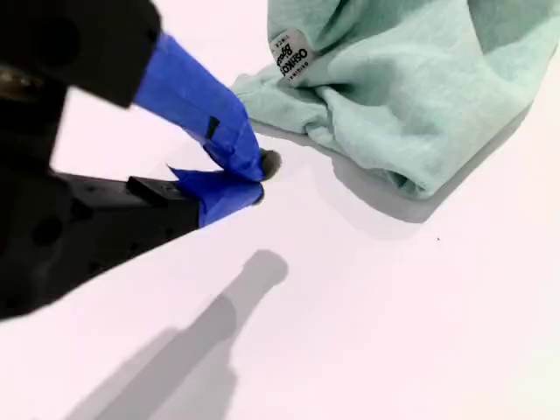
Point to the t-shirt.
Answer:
[411, 96]

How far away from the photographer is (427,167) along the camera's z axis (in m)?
0.157
